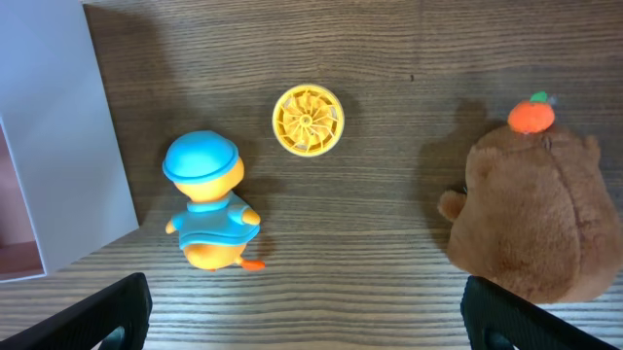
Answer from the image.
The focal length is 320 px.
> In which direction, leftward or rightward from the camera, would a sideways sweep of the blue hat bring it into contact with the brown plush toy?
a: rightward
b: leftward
a: rightward
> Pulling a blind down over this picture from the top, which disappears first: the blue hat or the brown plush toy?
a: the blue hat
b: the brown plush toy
a: the blue hat
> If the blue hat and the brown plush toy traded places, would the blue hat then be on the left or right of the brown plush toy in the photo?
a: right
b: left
a: right
